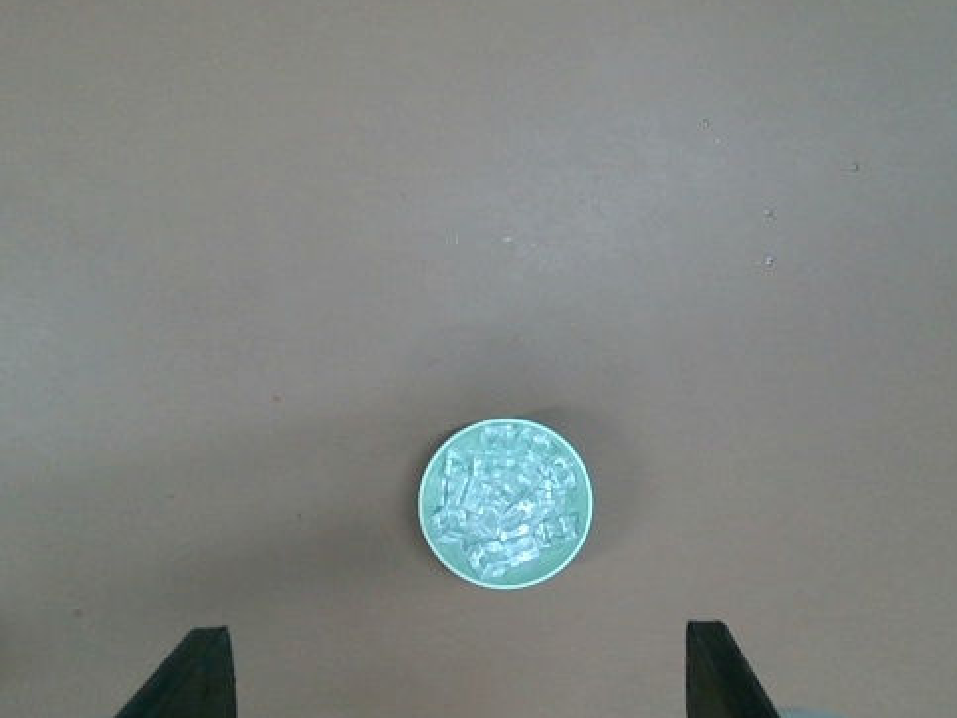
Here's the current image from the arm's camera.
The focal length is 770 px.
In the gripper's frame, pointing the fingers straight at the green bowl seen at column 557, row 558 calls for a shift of 0.051 metres right and 0.145 metres down.
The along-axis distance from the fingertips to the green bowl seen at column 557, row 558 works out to 0.418 metres.
